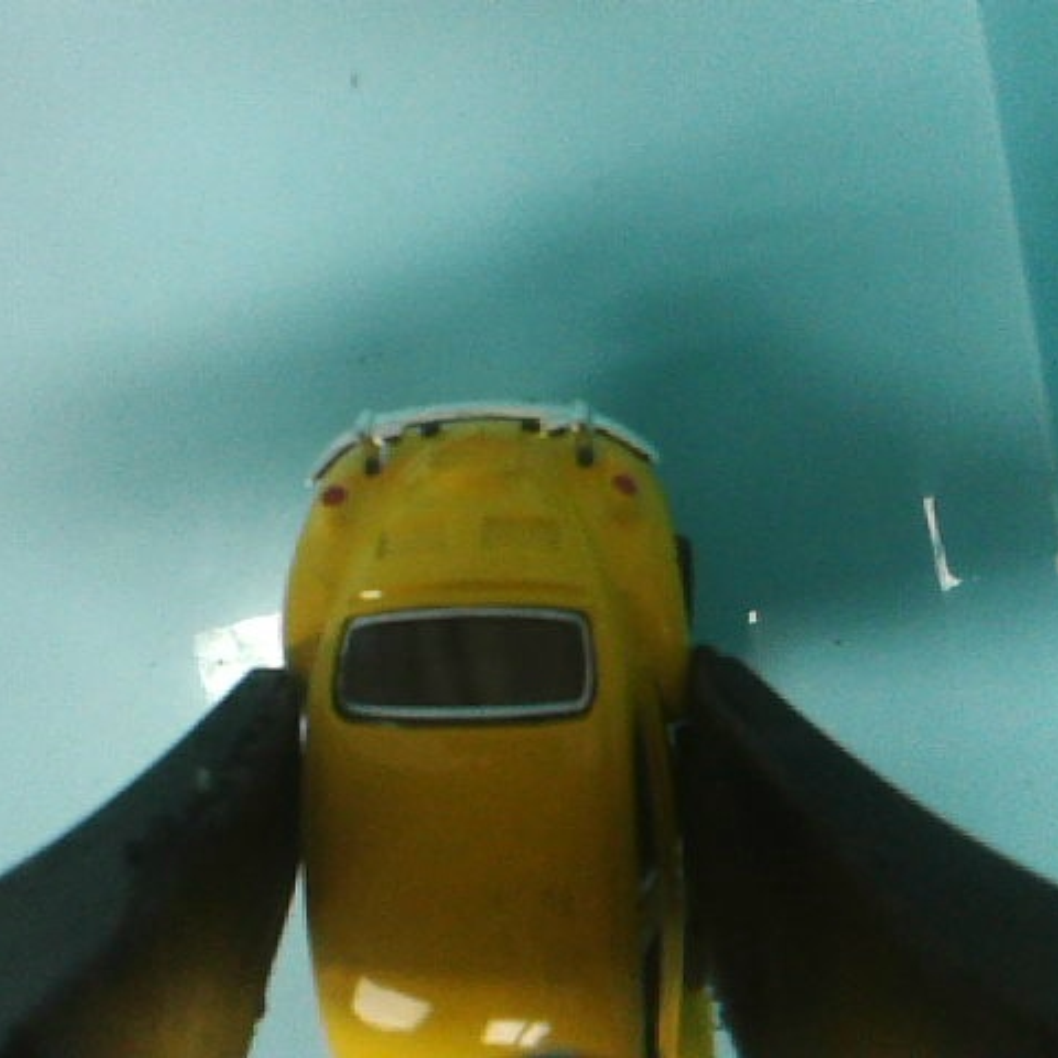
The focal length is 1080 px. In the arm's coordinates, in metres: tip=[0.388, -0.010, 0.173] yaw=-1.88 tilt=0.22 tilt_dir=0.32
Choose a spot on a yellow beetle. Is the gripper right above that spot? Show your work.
Yellow beetle: pixel (488, 752)
Spot straight below the gripper: (484, 794)
Offset right in the image ≈ 0.001 m
Offset up in the image ≈ 0.010 m
Image right, in the arm's axes = (cos(yaw), sin(yaw)) = (cos(-1.88), sin(-1.88)) = (-0.304, -0.953)
Image up, in the arm's axes = (-sin(yaw), cos(yaw)) = (0.953, -0.304)
Move = offset right * image right + offset up * image up = 0.001 * (-0.304, -0.953) + 0.010 * (0.953, -0.304) = (0.009, -0.004) m
Goal = tip + move = (0.388, -0.010) + (0.009, -0.004) = (0.397, -0.014) m
Length of the move = sqrt(0.009^2 + (-0.004)^2) = 0.010 m
Lined up (within 0.02 m)? 0.010 < 0.02, so yes
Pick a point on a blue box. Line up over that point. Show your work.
Blue box: pixel (49, 331)
Spot straight below the gripper: (484, 794)
Offset right in the image ≈ -0.074 m
Offset up in the image ≈ 0.044 m
Image right, in the arm's axes = (cos(yaw), sin(yaw)) = (cos(-1.88), sin(-1.88)) = (-0.304, -0.953)
Image up, in the arm's axes = (-sin(yaw), cos(yaw)) = (0.953, -0.304)
Move = offset right * image right + offset up * image up = -0.074 * (-0.304, -0.953) + 0.044 * (0.953, -0.304) = (0.064, 0.057) m
Goal = tip + move = (0.388, -0.010) + (0.064, 0.057) = (0.452, 0.047) m
Length of the move = sqrt(0.064^2 + 0.057^2) = 0.086 m
Already lined up (within 0.02 m)? 0.086 >= 0.02, so no
